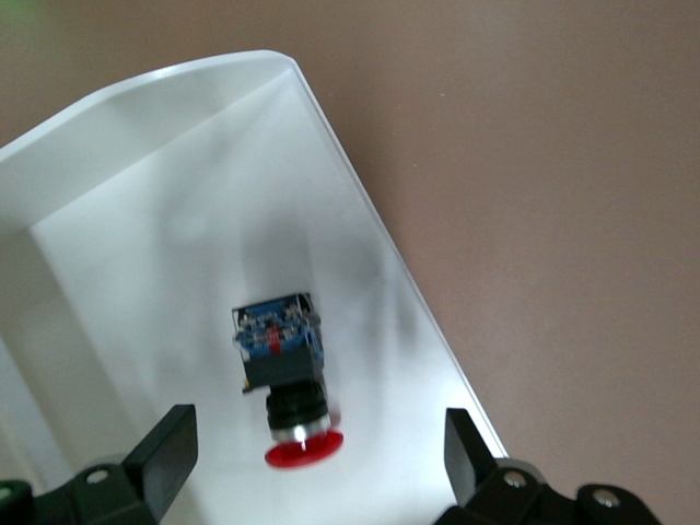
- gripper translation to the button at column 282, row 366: left 2 centimeters; up 1 centimeter; forward 3 centimeters
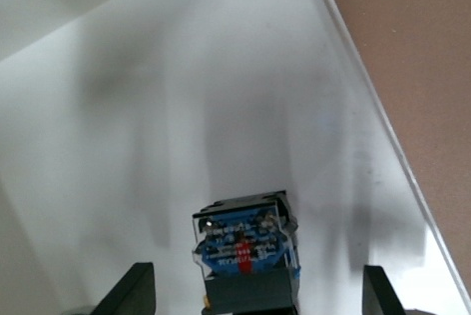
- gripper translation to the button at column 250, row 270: left 0 centimeters; up 1 centimeter; back 2 centimeters
